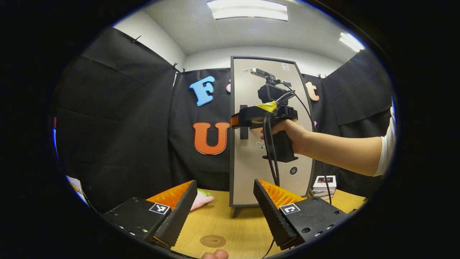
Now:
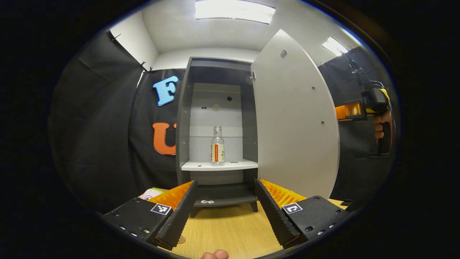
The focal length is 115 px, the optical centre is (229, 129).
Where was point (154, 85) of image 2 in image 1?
[191, 86]
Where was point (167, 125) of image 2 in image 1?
[208, 125]
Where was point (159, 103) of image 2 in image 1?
[198, 104]
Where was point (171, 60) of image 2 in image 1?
[204, 61]
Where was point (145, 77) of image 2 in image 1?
[180, 78]
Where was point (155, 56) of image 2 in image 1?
[183, 58]
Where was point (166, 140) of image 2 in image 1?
[208, 139]
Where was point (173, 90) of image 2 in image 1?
[211, 90]
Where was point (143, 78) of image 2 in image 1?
[177, 79]
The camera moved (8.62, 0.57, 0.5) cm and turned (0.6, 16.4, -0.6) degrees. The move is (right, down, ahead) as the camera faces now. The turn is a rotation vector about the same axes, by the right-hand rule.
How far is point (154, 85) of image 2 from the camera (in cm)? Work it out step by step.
In image 1: (191, 86)
Lens distortion: too large to triangulate
Depth by eye ≈ 89.9 cm
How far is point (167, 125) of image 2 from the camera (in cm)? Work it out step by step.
In image 1: (208, 125)
Lens distortion: too large to triangulate
Depth by eye ≈ 85.5 cm
